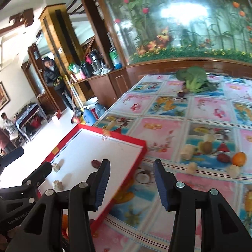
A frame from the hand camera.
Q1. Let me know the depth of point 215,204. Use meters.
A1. 0.046 meters

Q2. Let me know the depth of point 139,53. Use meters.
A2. 1.193 meters

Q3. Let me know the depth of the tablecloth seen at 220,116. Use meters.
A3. 0.248 meters

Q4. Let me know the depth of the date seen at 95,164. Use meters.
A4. 0.245 meters

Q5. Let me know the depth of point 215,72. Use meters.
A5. 0.839 meters

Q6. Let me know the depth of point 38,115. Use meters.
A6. 3.087 meters

